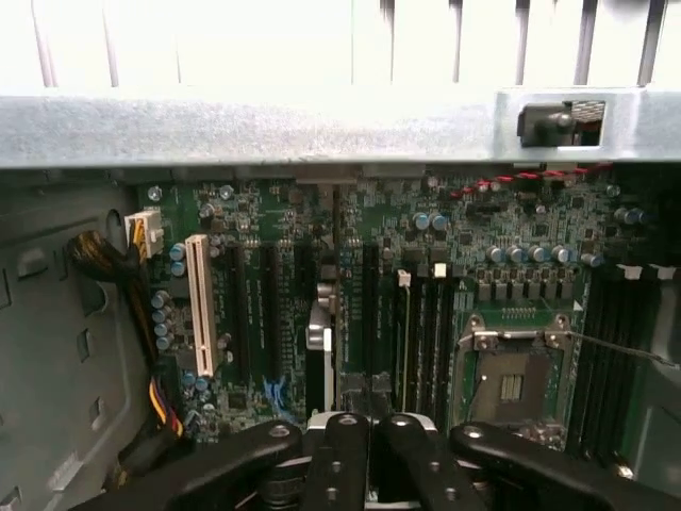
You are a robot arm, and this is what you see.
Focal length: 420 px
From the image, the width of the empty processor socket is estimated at 0.047 m.
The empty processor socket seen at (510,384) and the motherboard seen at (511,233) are 0.103 m apart.
